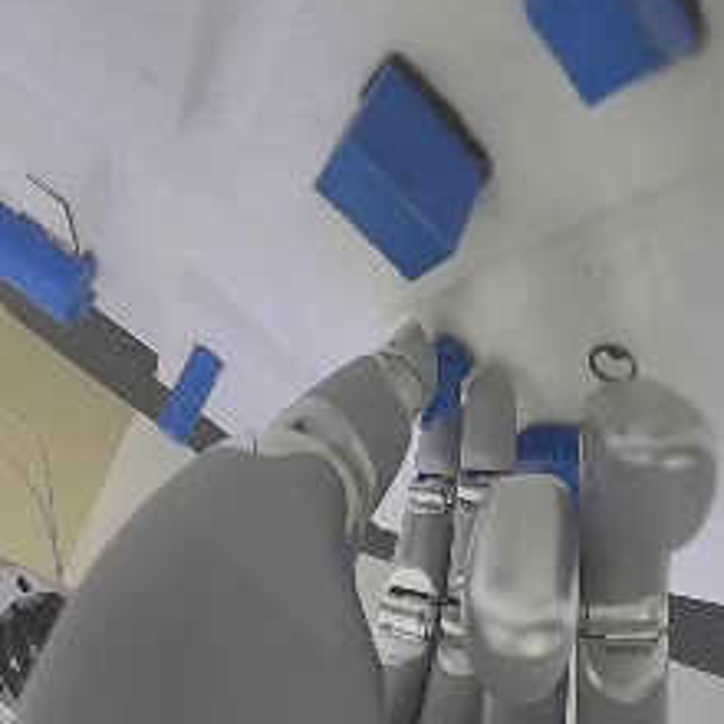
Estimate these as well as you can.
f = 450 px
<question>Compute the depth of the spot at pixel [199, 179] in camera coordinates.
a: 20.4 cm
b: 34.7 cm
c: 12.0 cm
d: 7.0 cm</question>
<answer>c</answer>
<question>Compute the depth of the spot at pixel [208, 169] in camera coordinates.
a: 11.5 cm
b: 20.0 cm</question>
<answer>a</answer>
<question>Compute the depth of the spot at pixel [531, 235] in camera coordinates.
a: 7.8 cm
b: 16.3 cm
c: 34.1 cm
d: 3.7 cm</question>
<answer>a</answer>
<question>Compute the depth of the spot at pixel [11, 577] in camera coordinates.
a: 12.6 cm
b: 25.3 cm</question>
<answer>b</answer>
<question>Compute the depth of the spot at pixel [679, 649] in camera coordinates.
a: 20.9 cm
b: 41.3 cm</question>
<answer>a</answer>
